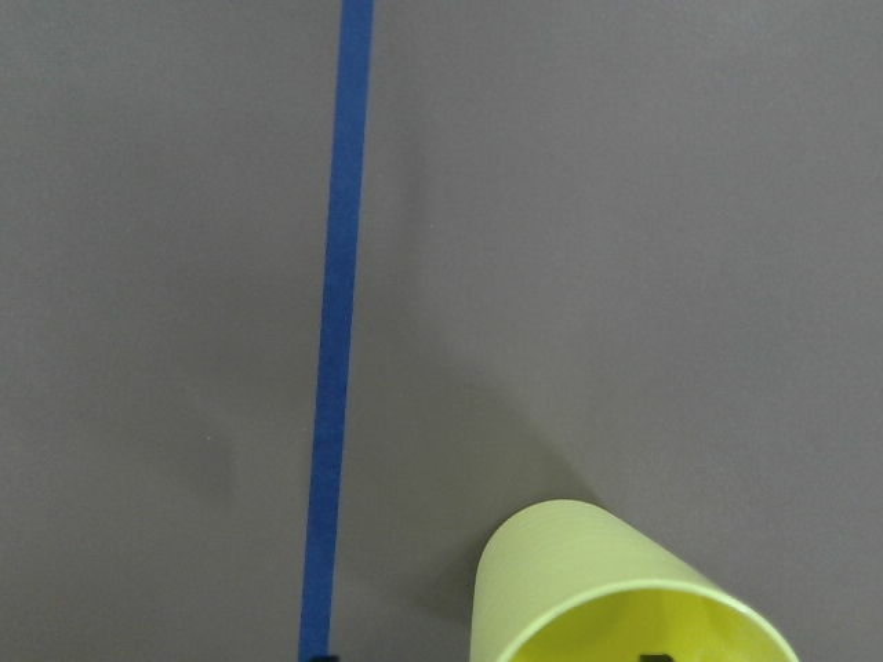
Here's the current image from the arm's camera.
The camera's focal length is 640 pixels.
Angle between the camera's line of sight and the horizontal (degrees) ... 86 degrees
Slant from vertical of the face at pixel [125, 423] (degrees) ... 90 degrees
